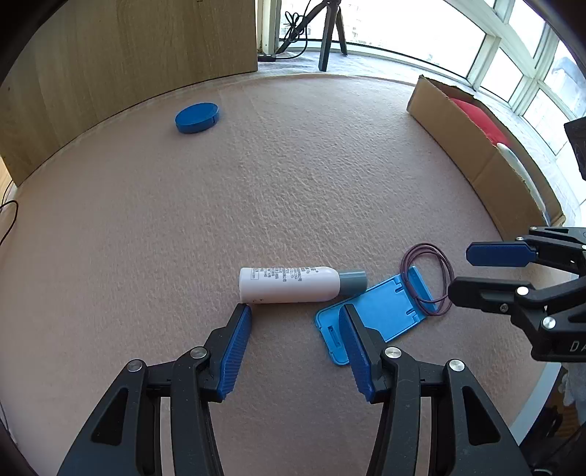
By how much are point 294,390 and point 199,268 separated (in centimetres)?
9.3

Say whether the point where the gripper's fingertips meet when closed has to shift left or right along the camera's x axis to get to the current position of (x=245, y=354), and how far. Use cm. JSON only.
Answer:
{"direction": "left", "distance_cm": 2.7}

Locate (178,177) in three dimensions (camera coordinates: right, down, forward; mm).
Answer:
(-96, -60, 164)

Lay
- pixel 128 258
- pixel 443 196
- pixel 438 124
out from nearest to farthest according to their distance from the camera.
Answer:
pixel 128 258 → pixel 443 196 → pixel 438 124

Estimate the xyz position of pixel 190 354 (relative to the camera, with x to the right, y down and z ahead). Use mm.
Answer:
(-39, 40, 73)

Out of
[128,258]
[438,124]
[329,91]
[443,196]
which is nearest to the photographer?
[128,258]

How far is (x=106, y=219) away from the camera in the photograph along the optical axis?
14.2 centimetres

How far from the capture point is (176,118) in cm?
18.8

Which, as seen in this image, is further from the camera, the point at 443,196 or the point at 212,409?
the point at 443,196

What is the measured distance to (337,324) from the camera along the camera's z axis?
0.399 feet

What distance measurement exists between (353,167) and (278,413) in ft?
0.624

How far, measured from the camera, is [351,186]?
0.563ft

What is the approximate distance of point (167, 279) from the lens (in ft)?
0.419

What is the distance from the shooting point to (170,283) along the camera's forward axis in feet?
0.416

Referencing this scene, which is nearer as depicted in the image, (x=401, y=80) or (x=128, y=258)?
(x=128, y=258)

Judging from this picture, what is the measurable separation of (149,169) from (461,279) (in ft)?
0.829

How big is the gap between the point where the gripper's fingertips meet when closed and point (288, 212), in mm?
65

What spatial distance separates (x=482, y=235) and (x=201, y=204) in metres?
0.256

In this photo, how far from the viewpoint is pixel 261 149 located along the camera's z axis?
0.603 feet

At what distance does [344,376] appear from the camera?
11.1 centimetres

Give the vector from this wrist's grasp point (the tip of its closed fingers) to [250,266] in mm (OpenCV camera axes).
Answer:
(-26, -24, 6)

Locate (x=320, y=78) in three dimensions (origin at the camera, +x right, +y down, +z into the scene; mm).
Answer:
(41, -264, 272)

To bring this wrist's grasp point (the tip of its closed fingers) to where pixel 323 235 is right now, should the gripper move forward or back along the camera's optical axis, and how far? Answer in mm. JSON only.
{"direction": "forward", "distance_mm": 19}

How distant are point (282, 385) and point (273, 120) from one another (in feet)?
0.758

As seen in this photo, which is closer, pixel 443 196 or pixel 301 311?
pixel 301 311

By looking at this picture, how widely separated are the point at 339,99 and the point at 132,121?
11.10 inches

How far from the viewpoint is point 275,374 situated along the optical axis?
0.360ft
